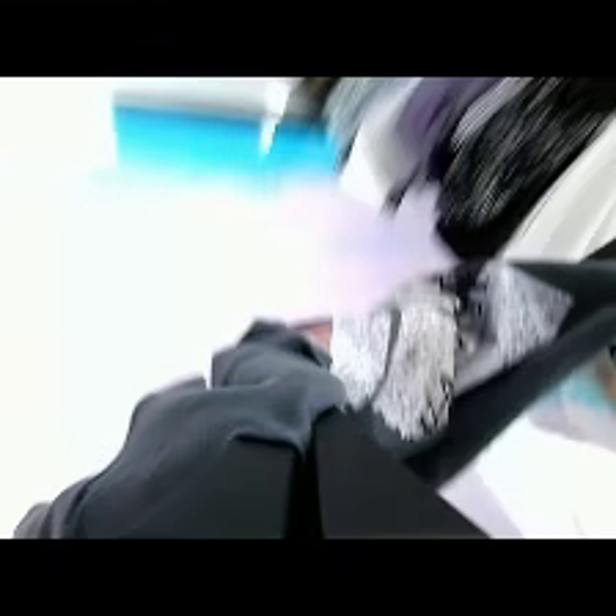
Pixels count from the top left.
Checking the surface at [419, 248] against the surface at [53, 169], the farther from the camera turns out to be the surface at [419, 248].
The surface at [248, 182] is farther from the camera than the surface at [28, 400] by 359 millimetres.
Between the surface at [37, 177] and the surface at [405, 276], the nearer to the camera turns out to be the surface at [37, 177].
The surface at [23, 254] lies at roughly 748 millimetres from the camera.
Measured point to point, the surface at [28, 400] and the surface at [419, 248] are 680 millimetres apart.
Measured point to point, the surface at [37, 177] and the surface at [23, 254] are 131 millimetres apart.
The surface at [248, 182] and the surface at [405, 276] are 284 millimetres apart.
